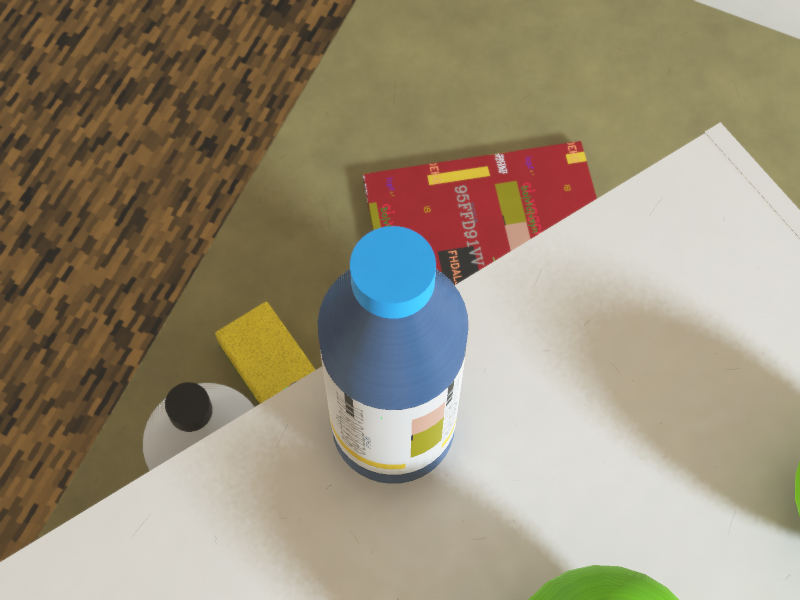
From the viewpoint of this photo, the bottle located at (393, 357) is 18.1 inches away.
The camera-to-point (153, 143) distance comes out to 81.9 inches.
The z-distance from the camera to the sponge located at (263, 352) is 45.6 inches.
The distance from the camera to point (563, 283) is 24.6 inches.
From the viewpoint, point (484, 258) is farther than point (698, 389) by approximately 24.2 inches.
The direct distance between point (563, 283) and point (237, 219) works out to 26.6 inches.
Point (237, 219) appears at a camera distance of 49.2 inches.
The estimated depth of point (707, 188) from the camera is 25.5 inches.
